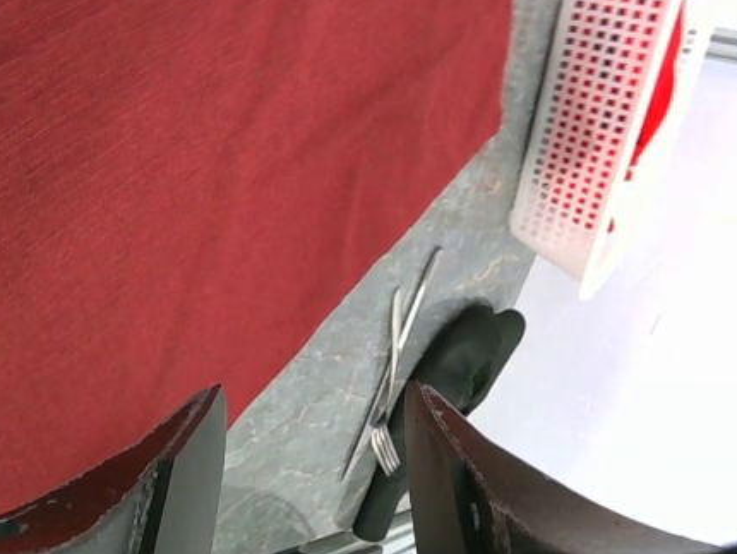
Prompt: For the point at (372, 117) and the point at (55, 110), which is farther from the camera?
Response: the point at (372, 117)

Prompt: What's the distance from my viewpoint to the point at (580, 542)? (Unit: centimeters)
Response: 6.5 cm

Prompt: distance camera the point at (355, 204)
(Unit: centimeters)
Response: 43.8 cm

